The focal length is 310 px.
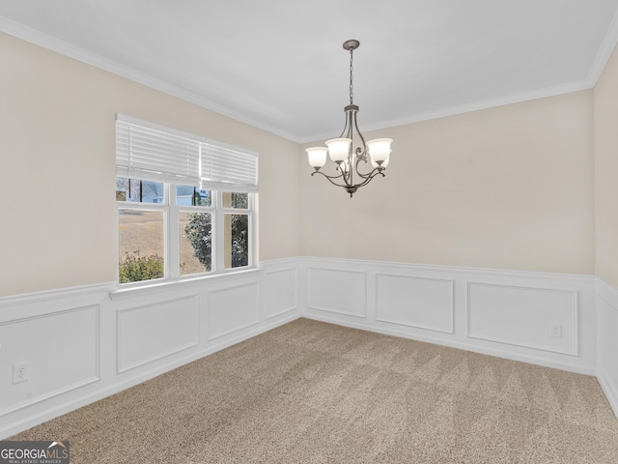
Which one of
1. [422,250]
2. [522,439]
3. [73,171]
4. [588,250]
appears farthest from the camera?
[422,250]

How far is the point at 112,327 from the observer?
8.64ft

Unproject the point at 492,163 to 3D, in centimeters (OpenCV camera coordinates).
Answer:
(202, -75, 341)

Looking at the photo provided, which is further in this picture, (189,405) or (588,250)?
(588,250)

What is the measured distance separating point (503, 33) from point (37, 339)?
4007 mm

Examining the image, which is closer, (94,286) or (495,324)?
(94,286)

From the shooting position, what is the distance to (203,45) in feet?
7.79

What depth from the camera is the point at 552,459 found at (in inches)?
74.2

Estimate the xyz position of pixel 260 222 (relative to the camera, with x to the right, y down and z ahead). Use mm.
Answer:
(-652, -123, 4156)

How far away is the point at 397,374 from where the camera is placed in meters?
2.99

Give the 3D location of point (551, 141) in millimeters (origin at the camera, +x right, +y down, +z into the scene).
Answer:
(2437, -906, 3117)

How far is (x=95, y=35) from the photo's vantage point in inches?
88.4

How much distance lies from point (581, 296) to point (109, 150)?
4535mm

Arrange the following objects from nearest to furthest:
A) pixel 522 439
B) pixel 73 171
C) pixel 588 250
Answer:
pixel 522 439 < pixel 73 171 < pixel 588 250

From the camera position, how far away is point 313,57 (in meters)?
2.53

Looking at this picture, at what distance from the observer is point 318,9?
6.46ft

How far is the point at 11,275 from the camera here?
214 centimetres

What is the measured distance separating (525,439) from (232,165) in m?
3.62

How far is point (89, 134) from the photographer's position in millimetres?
2518

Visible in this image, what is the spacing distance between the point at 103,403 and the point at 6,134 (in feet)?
6.91

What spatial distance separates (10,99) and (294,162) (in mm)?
3225

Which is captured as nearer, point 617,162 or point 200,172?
point 617,162

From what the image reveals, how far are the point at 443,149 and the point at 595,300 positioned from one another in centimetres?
211
